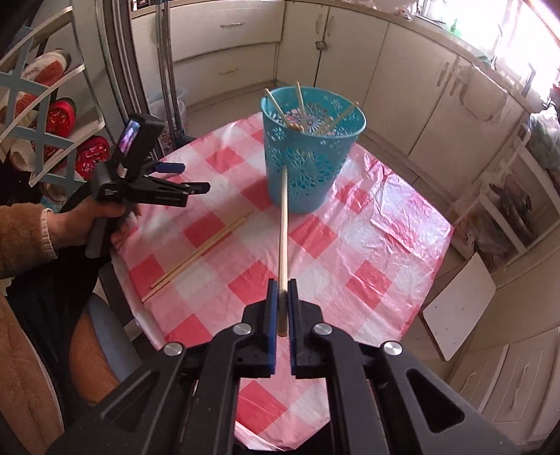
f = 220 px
The spot at (372, 361) lies at roughly 0.07 meters from the camera.
The camera is separated from the spot at (446, 192) by 0.94 meters.
In camera coordinates, the spot at (456, 158) has a depth of 0.79 meters.
